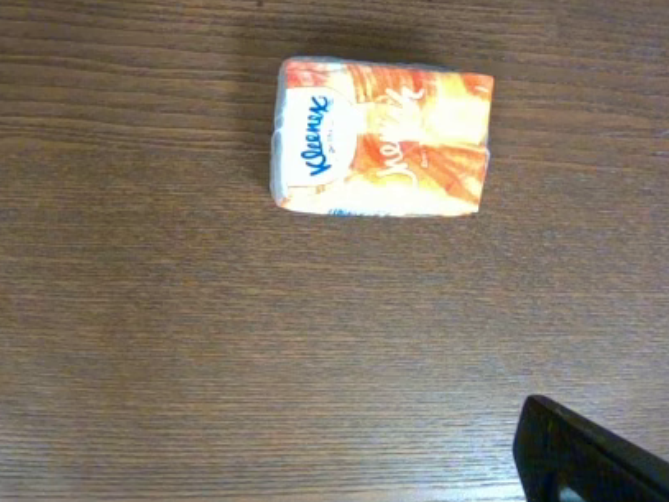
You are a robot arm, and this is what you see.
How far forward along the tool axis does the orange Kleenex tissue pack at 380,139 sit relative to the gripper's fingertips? 4.5 in or so.
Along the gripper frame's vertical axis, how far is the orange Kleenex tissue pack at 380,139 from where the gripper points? Move the gripper 0.9 in up.
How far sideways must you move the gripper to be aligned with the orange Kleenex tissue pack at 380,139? About 1.7 in right.
